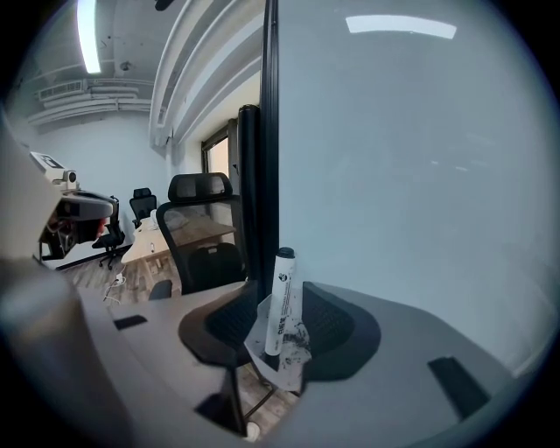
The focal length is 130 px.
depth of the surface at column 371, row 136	6.4 cm
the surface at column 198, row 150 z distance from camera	175.3 cm
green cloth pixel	Green cloth not found
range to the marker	10.1 cm
